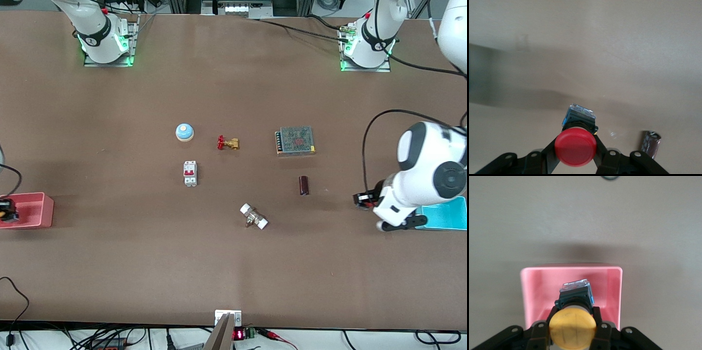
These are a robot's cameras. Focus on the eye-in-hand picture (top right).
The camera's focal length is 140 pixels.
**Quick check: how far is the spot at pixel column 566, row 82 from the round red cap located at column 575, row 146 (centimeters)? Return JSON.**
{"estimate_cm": 15.4}

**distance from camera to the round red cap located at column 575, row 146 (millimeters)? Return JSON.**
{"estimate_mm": 125}

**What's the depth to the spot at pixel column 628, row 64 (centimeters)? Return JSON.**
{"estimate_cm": 25.6}

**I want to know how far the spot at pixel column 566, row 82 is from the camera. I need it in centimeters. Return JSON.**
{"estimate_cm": 26.2}

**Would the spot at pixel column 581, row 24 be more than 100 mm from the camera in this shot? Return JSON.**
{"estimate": true}

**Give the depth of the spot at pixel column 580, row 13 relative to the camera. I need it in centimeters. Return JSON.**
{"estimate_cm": 23.1}

